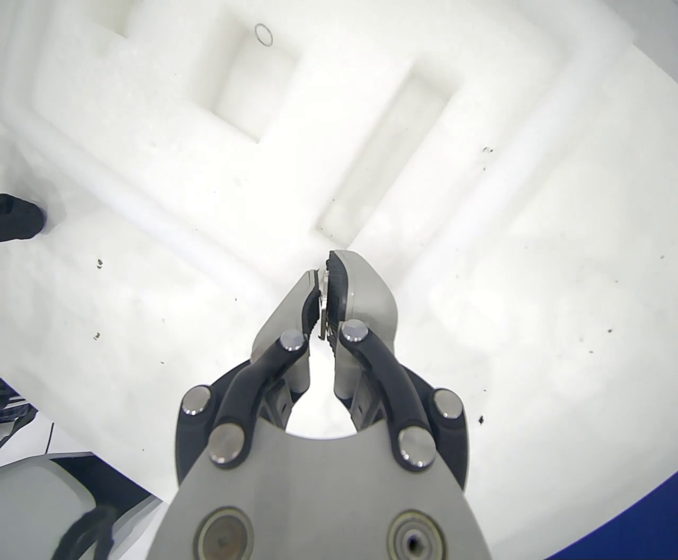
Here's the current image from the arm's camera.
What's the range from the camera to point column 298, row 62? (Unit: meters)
roughly 0.121 m
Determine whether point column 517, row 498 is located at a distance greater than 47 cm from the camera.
no
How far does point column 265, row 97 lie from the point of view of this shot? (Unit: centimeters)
roughly 13.0 cm
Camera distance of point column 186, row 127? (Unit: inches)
roughly 5.4 in
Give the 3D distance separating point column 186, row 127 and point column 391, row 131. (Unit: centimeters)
roughly 11.3 cm
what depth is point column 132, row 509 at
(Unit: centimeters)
roughly 46.8 cm
